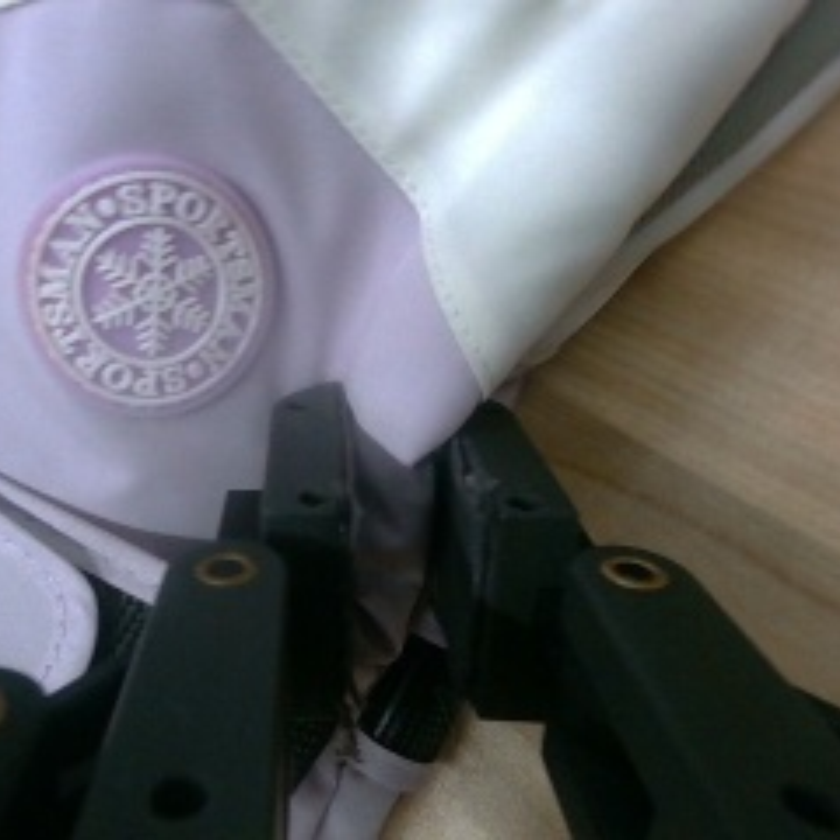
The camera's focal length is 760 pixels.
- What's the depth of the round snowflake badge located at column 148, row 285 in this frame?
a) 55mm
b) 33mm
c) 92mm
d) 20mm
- c) 92mm
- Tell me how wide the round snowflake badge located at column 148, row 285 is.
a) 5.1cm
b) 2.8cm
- b) 2.8cm
